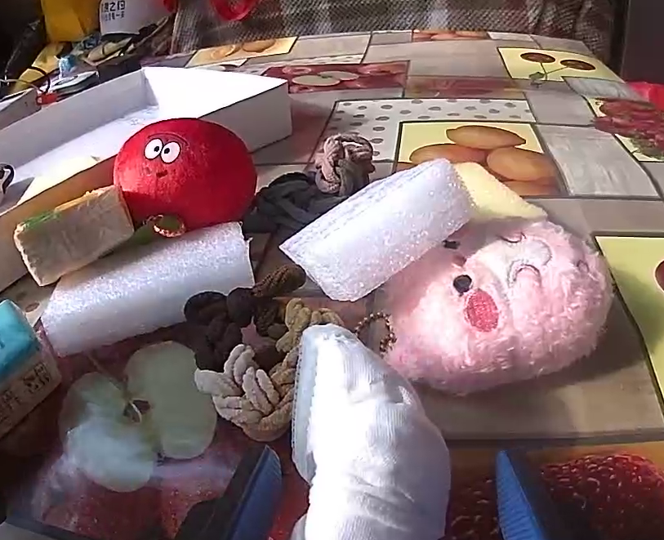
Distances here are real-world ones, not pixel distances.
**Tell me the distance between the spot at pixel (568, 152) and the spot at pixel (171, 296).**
Around 9.9 in.

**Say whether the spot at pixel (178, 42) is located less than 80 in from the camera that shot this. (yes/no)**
Yes.

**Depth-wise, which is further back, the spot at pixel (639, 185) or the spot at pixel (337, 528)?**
The spot at pixel (639, 185).

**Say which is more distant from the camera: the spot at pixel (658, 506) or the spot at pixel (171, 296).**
The spot at pixel (171, 296).

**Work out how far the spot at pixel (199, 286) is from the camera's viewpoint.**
Around 7.3 in.

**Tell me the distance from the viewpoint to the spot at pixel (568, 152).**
Around 11.5 in.

